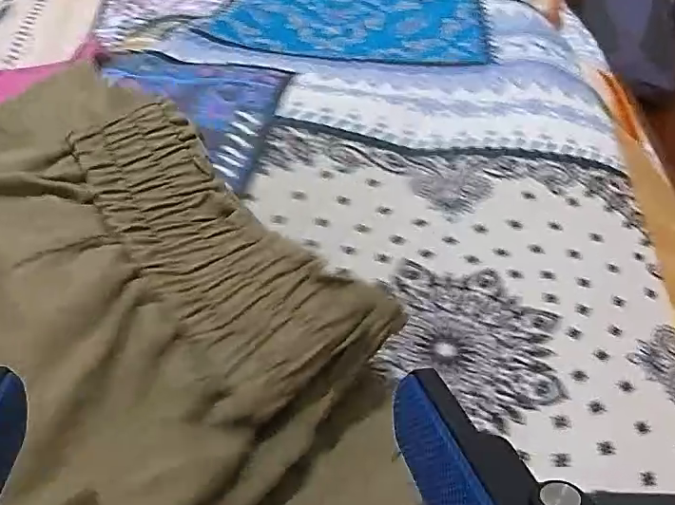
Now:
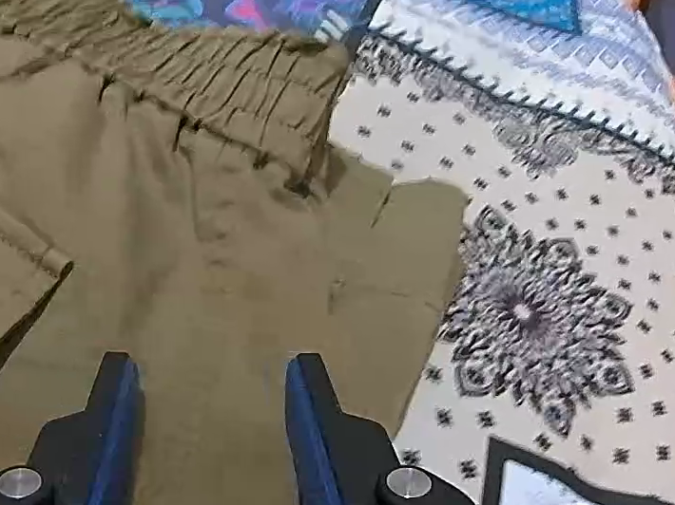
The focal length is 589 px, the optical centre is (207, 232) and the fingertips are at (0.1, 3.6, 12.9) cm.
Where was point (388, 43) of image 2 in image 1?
[298, 127]
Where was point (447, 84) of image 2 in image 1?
[359, 151]
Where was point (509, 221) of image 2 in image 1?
[427, 269]
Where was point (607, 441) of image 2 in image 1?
[544, 450]
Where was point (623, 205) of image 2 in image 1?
[545, 221]
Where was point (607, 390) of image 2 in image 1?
[539, 402]
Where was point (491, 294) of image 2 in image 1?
[412, 341]
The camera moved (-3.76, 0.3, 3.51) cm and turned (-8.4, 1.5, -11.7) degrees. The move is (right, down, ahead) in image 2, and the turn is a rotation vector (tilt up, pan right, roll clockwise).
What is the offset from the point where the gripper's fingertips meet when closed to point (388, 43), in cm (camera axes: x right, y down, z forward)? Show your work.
Same point in image 1: (298, 127)
Lens distortion: too large to triangulate
Depth by eye ~ 30.4 cm
Right of the camera ~ 10.0 cm
Down from the camera ~ -10.5 cm
From the fingertips = (right, down, depth) - fingertips = (10.0, -10.5, 30.4) - (0.1, 3.6, 12.9) = (9.9, -14.1, 17.5) cm
Is that point where the fingertips would close? no
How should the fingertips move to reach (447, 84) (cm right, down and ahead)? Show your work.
Same point in image 1: (359, 151)
Lens distortion: too large to triangulate
Depth by eye ~ 29.5 cm
Right of the camera ~ 13.1 cm
Down from the camera ~ -8.1 cm
From the fingertips = (right, down, depth) - fingertips = (13.1, -8.1, 29.5) - (0.1, 3.6, 12.9) = (13.0, -11.7, 16.6) cm
Is that point where the fingertips would close? no
